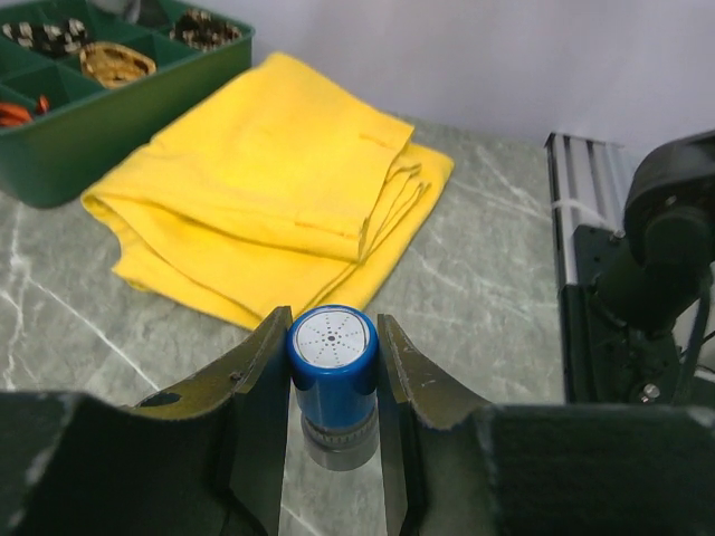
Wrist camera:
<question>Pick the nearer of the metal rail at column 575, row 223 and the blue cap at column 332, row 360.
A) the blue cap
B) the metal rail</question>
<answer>A)</answer>
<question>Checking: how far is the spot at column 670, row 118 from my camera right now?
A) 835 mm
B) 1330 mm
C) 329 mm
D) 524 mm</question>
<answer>D)</answer>
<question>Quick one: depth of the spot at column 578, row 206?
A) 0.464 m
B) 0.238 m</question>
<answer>A)</answer>
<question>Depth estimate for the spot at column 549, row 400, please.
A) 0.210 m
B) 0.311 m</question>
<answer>B)</answer>
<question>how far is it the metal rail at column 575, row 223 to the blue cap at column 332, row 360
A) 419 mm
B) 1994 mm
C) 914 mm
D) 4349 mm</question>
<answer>A)</answer>
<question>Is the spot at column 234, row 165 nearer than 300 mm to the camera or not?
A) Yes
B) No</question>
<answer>B)</answer>
